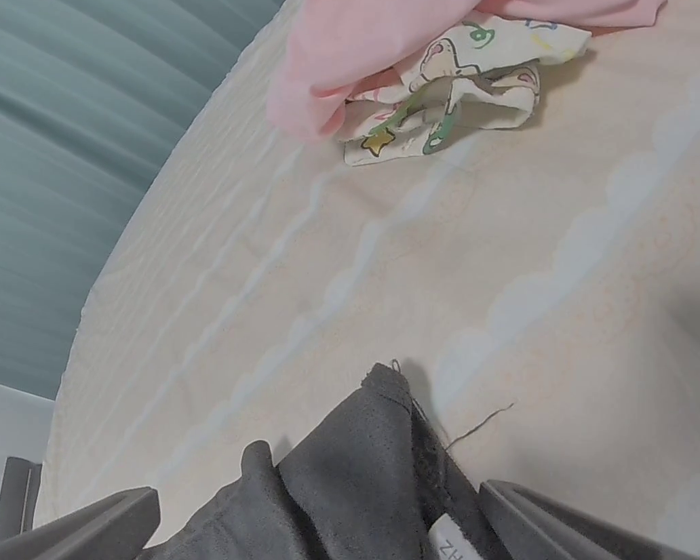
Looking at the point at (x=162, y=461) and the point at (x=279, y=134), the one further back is the point at (x=279, y=134).
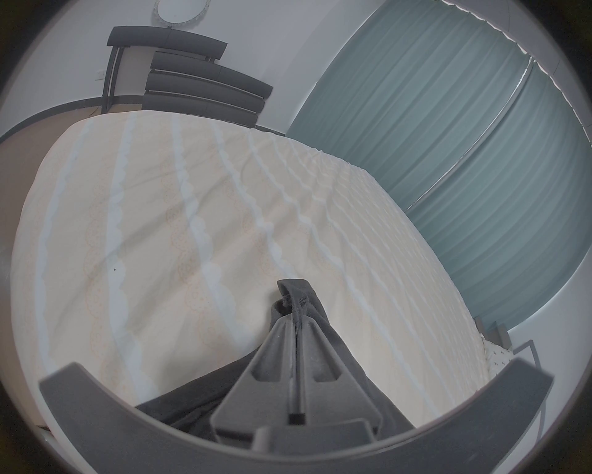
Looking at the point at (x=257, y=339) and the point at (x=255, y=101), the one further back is the point at (x=255, y=101).
